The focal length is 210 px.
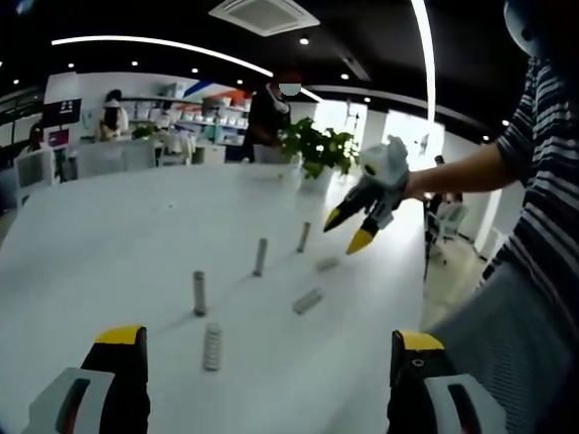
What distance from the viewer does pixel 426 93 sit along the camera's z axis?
11.085ft

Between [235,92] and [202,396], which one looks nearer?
[202,396]

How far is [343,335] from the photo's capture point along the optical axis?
22.2 centimetres

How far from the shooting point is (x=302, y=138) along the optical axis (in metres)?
0.912

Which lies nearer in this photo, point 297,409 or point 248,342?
point 297,409

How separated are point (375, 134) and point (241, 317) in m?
5.260

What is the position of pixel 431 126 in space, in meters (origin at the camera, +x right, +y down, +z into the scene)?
(3.288, -2.137, 3.780)

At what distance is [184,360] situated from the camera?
0.485 feet

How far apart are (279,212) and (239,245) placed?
0.226 metres

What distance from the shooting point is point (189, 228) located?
404 millimetres

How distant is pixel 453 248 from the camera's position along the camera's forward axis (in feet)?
11.284

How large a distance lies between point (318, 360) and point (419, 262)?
0.413 metres

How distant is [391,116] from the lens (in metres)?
4.287

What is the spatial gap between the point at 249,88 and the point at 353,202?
570.3 cm

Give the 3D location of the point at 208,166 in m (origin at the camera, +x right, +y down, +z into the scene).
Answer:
(-0.465, -0.301, 1.158)

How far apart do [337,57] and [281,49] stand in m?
1.165

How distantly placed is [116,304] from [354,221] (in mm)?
650

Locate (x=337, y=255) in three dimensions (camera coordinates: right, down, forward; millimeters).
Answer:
(99, 77, 421)

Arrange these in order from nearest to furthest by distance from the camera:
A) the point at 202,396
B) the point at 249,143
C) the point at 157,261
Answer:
the point at 202,396, the point at 157,261, the point at 249,143

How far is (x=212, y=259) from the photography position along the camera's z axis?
12.63 inches

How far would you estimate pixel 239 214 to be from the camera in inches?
20.49

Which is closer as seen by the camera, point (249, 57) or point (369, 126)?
point (249, 57)

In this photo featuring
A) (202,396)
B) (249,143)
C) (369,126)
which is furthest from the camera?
(369,126)
